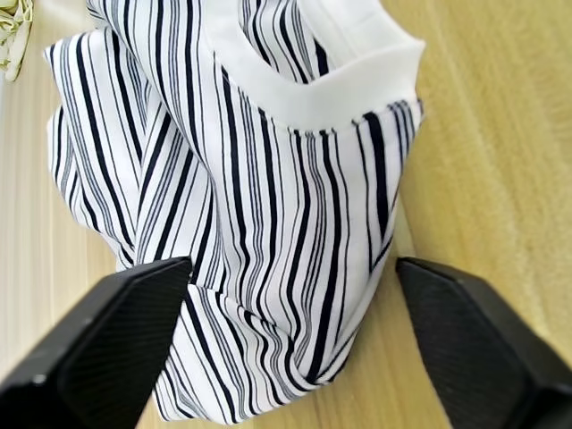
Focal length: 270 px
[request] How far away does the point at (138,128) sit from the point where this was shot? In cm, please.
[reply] Roughly 16.9 cm
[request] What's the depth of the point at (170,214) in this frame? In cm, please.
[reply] Roughly 14.1 cm
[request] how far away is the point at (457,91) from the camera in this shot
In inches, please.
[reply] Roughly 3.5 in
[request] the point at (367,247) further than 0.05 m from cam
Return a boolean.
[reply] True
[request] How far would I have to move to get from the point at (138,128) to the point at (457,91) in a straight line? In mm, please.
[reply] Roughly 170 mm
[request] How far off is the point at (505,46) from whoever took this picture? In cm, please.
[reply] Roughly 8.3 cm
